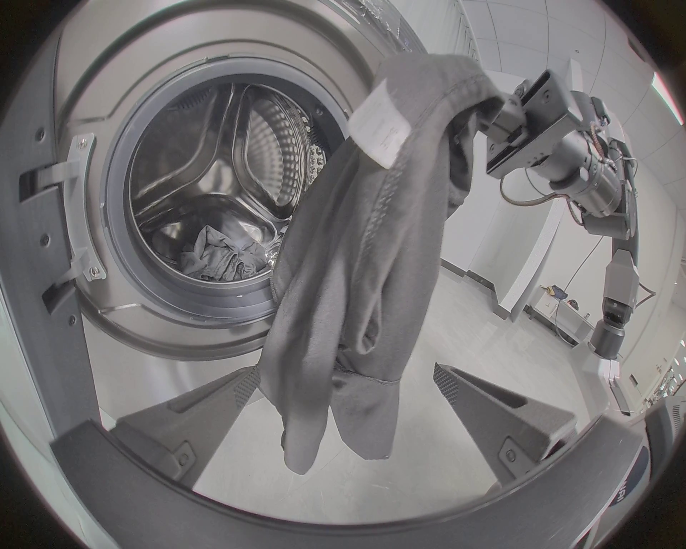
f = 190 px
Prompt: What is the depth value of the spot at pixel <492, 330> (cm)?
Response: 110.3 centimeters.

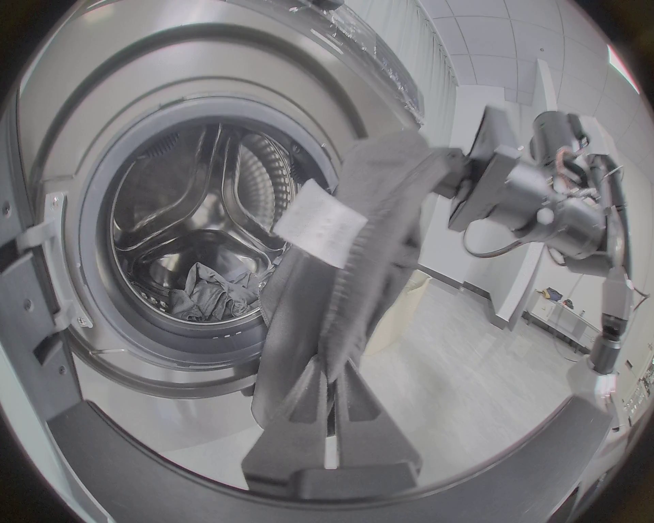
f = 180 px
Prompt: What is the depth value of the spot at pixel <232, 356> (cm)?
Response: 22.5 centimeters.

